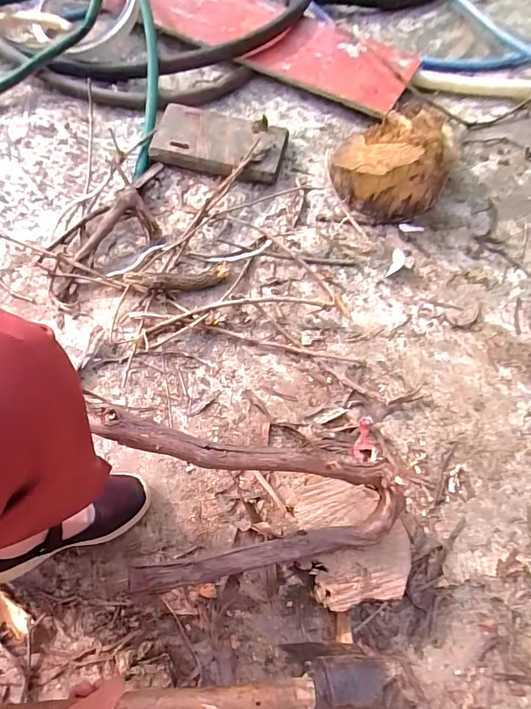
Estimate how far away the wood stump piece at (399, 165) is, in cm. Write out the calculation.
Edges: (327, 160), (454, 160)
True span ≈ 22.4 cm
Apparent span = 454 - 327 = 127 px
Focal length ≈ 450 px
Depth = focal length · true span / apparent span = 450 · 22.4 / 127 = 79.4 cm
